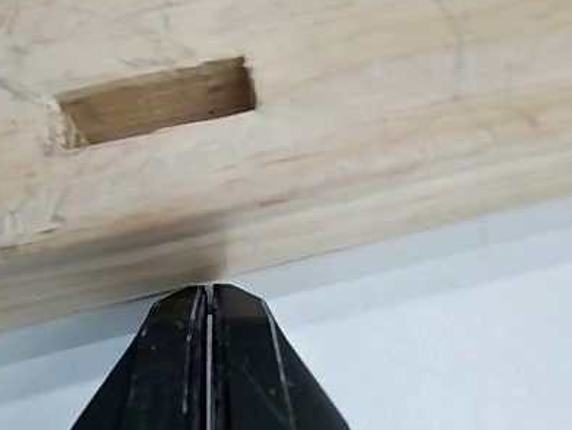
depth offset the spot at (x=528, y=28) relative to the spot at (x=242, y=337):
27 millimetres
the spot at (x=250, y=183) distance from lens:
75 millimetres
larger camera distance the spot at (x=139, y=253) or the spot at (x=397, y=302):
the spot at (x=397, y=302)
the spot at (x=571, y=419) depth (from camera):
94 millimetres
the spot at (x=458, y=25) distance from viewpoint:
97 millimetres
